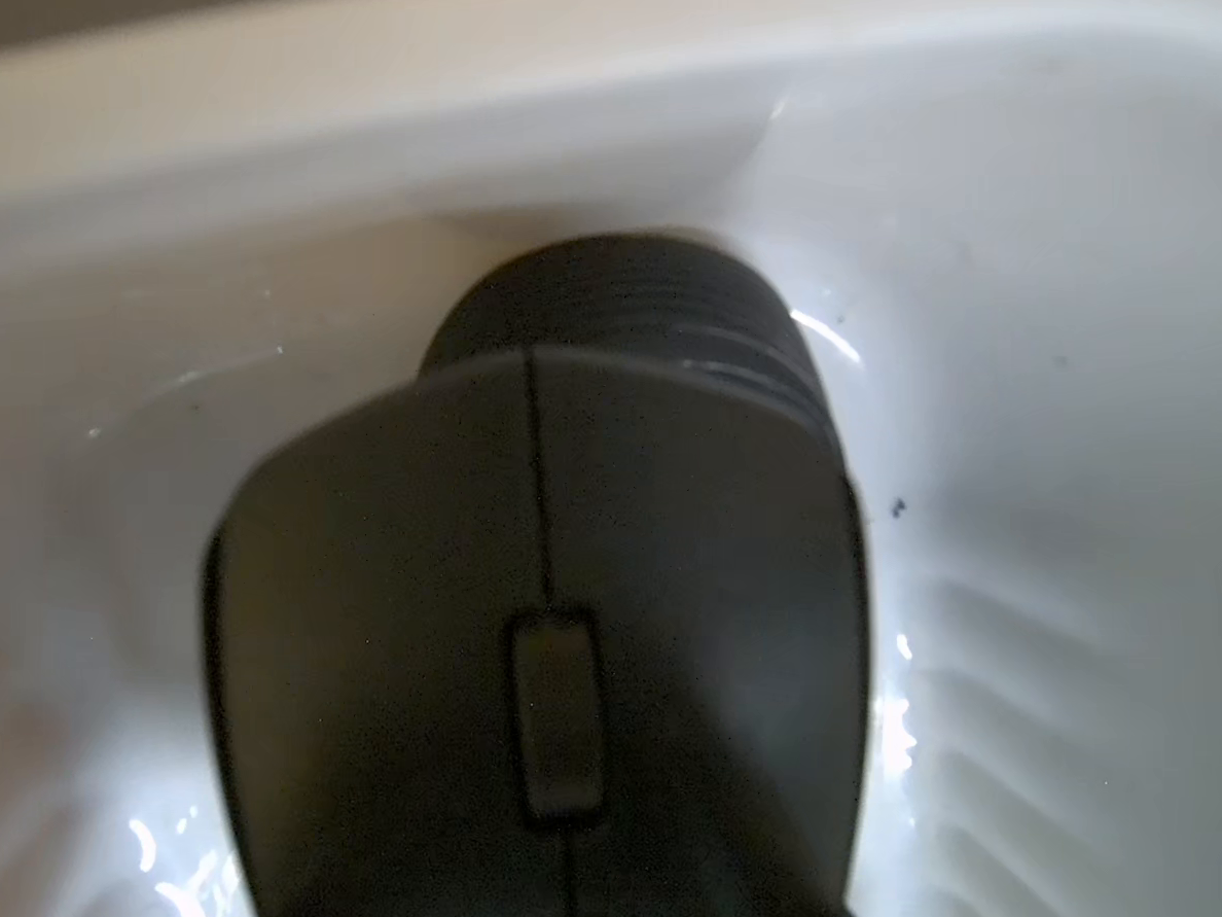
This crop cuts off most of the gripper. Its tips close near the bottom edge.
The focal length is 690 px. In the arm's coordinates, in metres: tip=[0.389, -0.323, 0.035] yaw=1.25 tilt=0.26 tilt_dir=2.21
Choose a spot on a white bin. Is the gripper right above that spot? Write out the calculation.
White bin: at (1116, 175)
Where the gripper would land: (543, 901)
Gap right in the picture ≈ 0.038 m
Gap up in the picture ≈ 0.082 m
Picture right, in the arm's axes = (cos(yaw), sin(yaw)) = (cos(1.25), sin(1.25)) = (0.315, 0.949)
Picture up, in the arm's axes = (-sin(yaw), cos(yaw)) = (-0.949, 0.315)
Move = gap right * picture right + gap up * picture up = 0.038 * (0.315, 0.949) + 0.082 * (-0.949, 0.315) = (-0.066, 0.062) m
New position = tip + move = (0.389, -0.323) + (-0.066, 0.062) = (0.323, -0.261) m
Distance to move = sqrt((-0.066)^2 + 0.062^2) = 0.091 m
Lined up (within 0.02 m)? 0.091 >= 0.02, so no
